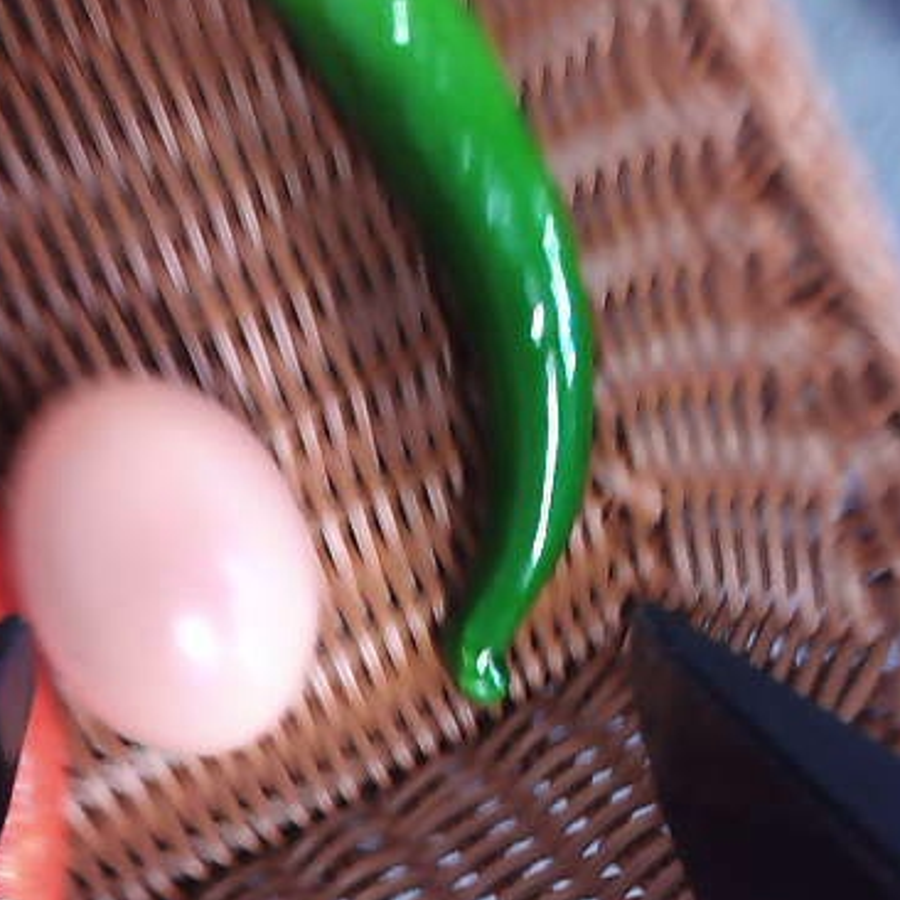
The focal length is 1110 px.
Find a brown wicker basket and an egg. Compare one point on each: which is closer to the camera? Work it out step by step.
Brown wicker basket: at (165, 210), depth ~ 20.6 cm
Egg: at (165, 579), depth ~ 16.7 cm
Compare the depths: 16.7 < 20.6
Closer to the camera: egg
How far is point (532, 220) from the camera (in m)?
0.190
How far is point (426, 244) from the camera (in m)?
0.211
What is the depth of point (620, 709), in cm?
21.3
